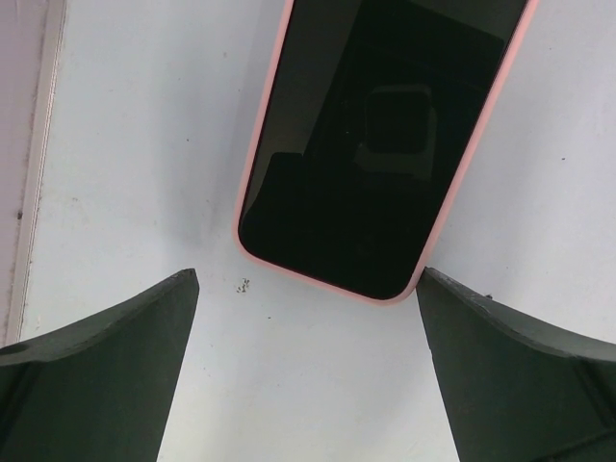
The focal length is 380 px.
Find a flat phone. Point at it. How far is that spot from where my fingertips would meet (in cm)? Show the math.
Where the fingertips would meet: at (306, 278), depth ≈ 14.9 cm
Flat phone: at (380, 144), depth ≈ 13.3 cm
Ahead = object depth − fingertip depth = 13.3 − 14.9 = -1.6 cm
Right of the fingertips ≈ 2.6 cm
Down from the fingertips ≈ -4.9 cm
Total distance = √(ahead² + right² + down²) = √((-1.6)² + 2.6² + (-4.9)²) = 5.8 cm
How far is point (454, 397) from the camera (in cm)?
11.5
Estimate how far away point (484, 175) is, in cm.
13.6
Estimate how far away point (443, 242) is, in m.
0.14
